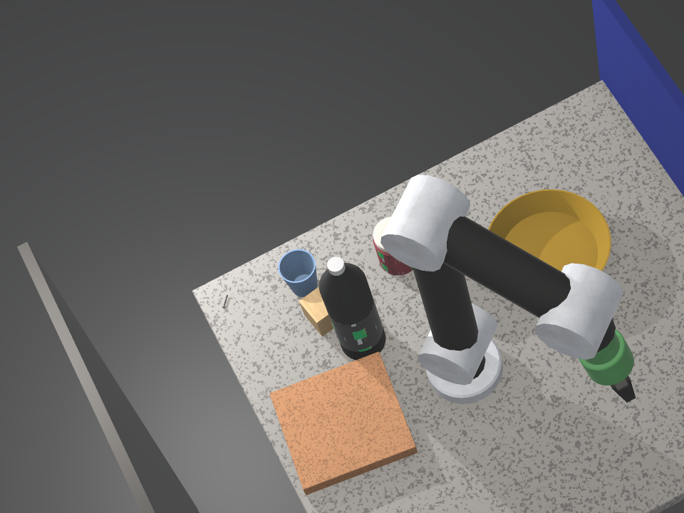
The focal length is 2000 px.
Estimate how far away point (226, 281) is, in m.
3.94
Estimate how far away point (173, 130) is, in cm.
525.1
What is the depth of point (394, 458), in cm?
368.7
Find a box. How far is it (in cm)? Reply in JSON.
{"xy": [343, 423], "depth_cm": 372.2}
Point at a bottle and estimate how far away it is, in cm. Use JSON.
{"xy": [351, 309], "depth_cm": 362.3}
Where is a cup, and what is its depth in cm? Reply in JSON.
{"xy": [298, 271], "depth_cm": 390.5}
